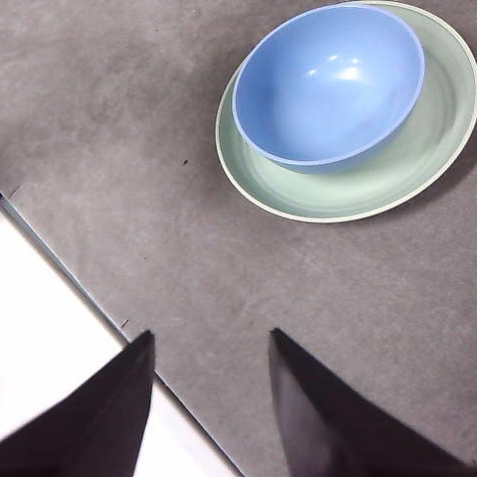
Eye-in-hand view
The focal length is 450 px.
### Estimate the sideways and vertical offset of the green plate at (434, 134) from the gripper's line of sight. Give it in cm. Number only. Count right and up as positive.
(+16.8, +2.2)

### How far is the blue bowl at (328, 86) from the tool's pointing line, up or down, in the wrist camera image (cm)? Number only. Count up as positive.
+5.3

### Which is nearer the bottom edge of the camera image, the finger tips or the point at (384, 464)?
the point at (384, 464)

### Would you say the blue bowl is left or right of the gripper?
right

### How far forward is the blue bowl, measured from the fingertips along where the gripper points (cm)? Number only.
29.1

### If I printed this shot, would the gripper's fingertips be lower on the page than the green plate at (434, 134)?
yes

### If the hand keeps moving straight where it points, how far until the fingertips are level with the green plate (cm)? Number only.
23.7

